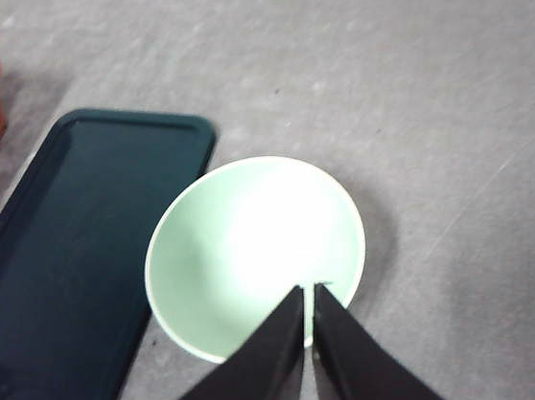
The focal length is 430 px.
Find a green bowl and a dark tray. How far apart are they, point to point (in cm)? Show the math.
Green bowl: pixel (266, 225), depth ≈ 33.6 cm
Dark tray: pixel (74, 227), depth ≈ 35.2 cm
Gap across the image ≈ 15.6 cm
Depth gap = 35.2 − 33.6 = 1.6 cm
Total distance = √(gap across the image² + depth gap²) = √(15.6² + 1.6²) = 15.7 cm
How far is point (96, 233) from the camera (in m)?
0.347
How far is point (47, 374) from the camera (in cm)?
29.2
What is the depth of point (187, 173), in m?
0.366
